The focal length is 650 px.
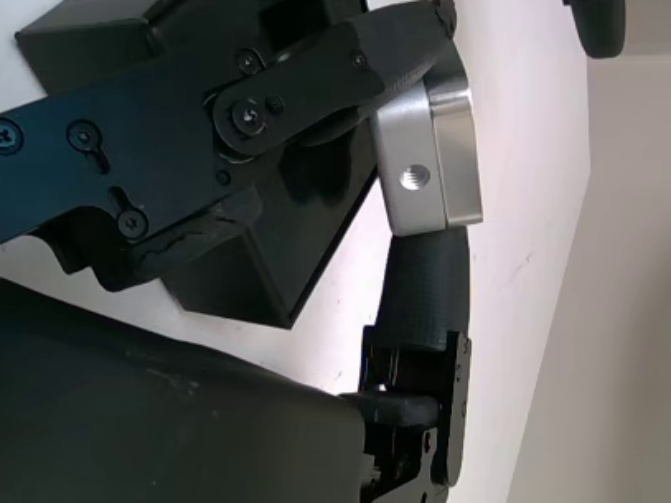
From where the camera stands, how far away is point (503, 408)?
0.619 metres

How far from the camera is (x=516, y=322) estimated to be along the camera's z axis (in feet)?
2.053

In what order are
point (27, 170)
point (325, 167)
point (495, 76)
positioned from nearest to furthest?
point (27, 170) < point (325, 167) < point (495, 76)

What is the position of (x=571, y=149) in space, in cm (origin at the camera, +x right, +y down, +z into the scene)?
(28.3, -12.3, 78.4)

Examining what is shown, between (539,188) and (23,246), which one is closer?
(23,246)

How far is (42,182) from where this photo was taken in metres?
0.074

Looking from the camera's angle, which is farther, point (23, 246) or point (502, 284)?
point (502, 284)

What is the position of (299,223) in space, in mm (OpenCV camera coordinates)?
(-10, -7, 170)

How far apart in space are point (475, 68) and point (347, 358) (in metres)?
0.224

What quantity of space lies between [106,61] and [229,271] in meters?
0.059

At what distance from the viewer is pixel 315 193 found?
0.176 m

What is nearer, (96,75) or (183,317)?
(96,75)

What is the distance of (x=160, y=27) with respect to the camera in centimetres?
11.9

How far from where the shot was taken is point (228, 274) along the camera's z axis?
0.165m

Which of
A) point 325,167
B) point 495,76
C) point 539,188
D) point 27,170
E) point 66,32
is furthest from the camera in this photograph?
point 539,188

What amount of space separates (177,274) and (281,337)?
0.076 m

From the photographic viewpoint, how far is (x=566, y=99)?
2.386ft

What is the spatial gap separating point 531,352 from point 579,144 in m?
0.292

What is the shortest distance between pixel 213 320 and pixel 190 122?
12.6 centimetres

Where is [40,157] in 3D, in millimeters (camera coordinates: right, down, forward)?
(-34, -11, 73)

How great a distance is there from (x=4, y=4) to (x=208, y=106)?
7.4cm

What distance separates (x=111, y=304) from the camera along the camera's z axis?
167 mm

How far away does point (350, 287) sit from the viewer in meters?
0.294
